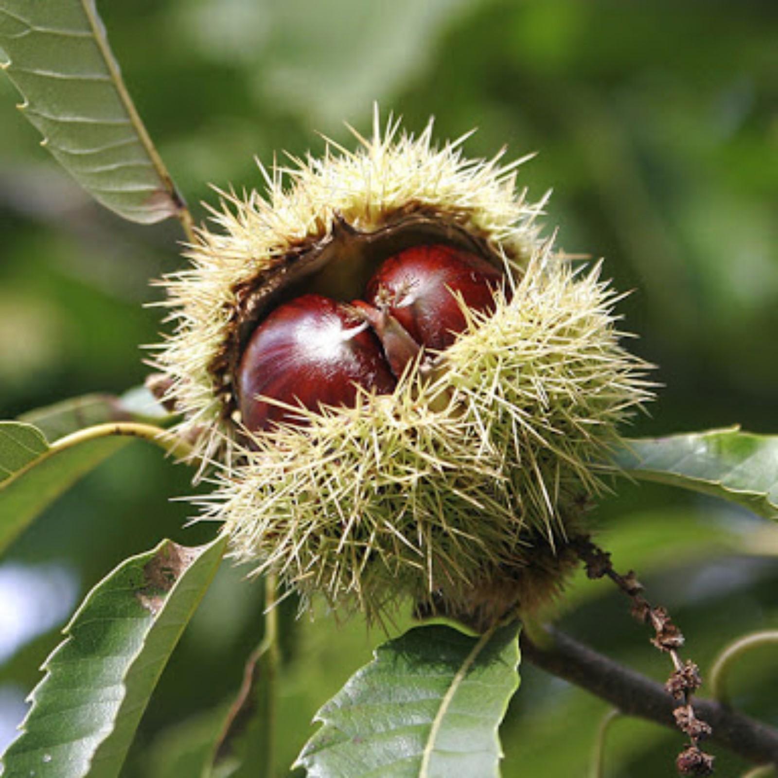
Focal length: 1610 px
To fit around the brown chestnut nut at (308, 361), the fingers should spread 2.6 cm.
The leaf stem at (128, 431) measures 0.3 cm across.
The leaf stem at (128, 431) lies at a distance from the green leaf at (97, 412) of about 3.4 cm.
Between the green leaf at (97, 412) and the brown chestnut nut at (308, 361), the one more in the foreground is the brown chestnut nut.
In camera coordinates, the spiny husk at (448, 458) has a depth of 26.5 cm.
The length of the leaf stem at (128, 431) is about 2.6 cm.
